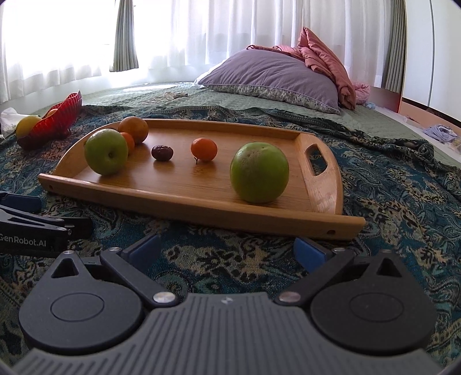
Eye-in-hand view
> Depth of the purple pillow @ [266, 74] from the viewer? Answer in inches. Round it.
33 inches or so.
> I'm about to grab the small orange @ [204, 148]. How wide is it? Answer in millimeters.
33 millimeters
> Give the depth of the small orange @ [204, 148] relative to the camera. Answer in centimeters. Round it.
Estimated at 27 centimeters.
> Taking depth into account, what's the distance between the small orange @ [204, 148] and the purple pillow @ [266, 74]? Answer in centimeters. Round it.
Looks like 76 centimeters.
